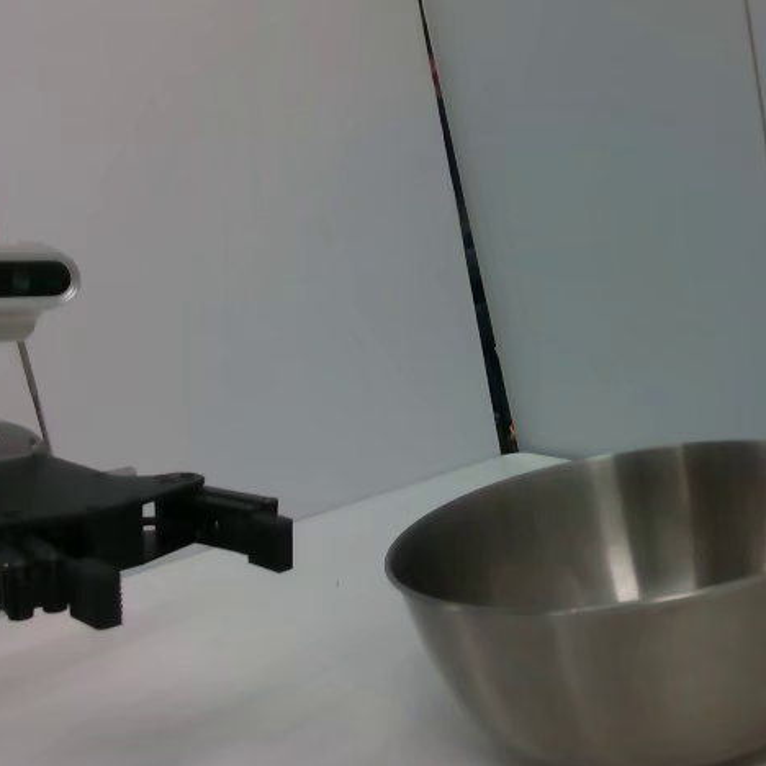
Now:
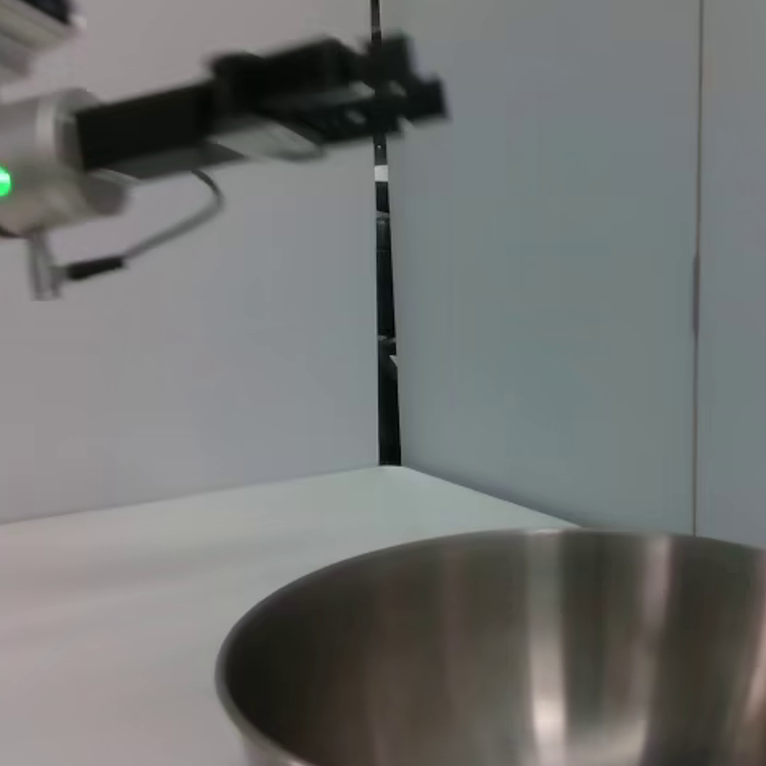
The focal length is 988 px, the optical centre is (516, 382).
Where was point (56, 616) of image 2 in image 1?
[243, 636]
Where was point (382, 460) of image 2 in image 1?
[502, 452]
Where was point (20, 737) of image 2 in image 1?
[241, 744]
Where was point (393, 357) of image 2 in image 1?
[494, 352]
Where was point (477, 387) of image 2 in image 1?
[579, 367]
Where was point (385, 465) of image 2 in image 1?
[505, 454]
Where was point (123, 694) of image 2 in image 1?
[320, 694]
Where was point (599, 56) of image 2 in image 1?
[647, 31]
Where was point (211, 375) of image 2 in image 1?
[333, 397]
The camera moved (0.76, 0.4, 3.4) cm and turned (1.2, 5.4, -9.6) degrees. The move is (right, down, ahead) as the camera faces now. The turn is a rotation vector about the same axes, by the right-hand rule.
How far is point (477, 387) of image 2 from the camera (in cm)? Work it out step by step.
Same point in image 1: (579, 367)
Lens distortion: small
Without the rotation = (579, 367) rotated by (-1.2, -5.4, 9.6) degrees = (486, 391)
Parallax in x = 486 - 477 = 9 px, too small to triangulate
Depth by eye ≈ 85.1 cm
